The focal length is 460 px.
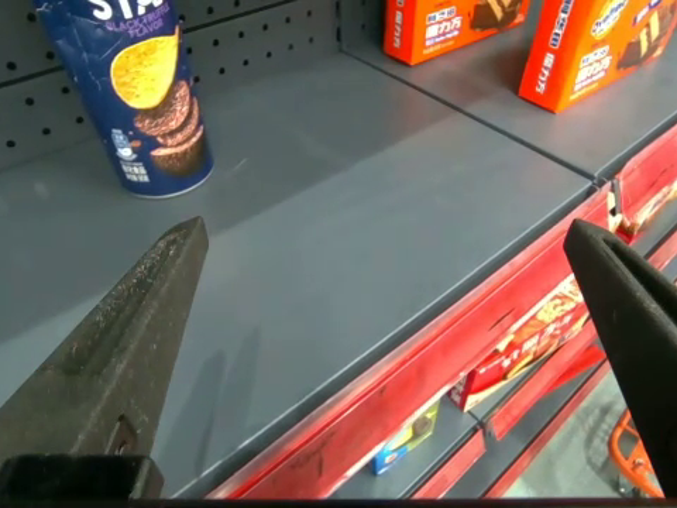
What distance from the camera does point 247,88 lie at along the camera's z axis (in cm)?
41.7

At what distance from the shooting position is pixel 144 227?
0.299 metres

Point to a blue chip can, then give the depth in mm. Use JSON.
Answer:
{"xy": [130, 92], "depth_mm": 271}

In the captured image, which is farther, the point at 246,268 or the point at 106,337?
the point at 246,268

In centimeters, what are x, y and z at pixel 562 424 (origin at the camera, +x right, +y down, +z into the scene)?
(50.0, 38.0, 101.5)

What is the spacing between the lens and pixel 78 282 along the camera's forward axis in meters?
0.269

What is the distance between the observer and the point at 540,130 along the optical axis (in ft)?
1.190

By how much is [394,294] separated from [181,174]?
0.167 metres

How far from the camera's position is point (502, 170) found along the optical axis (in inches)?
13.04

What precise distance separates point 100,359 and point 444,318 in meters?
0.193

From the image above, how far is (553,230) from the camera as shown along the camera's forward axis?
286 millimetres

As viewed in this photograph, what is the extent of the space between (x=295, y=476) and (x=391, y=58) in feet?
1.307

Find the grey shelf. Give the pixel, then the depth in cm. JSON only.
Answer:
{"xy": [364, 184], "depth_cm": 32.5}

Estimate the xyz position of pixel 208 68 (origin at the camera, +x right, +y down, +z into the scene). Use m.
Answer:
(-0.108, -0.154, 0.387)

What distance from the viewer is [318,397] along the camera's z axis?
217mm

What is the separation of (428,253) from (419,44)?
253 mm

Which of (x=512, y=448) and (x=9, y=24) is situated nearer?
(x=9, y=24)

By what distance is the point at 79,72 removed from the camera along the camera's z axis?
0.269 metres
